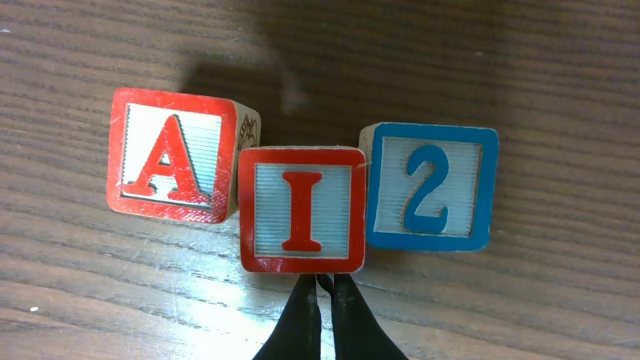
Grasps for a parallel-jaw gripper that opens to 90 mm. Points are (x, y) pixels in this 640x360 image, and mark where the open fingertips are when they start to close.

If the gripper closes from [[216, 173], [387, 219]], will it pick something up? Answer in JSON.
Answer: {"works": false, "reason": "too_narrow"}

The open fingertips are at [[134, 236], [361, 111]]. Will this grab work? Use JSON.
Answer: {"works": false, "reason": "finger_hits_object"}

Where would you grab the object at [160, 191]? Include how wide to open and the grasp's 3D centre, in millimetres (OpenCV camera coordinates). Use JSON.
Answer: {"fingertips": [[292, 281], [312, 106]], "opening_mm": 55, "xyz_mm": [-5, 6, 100]}

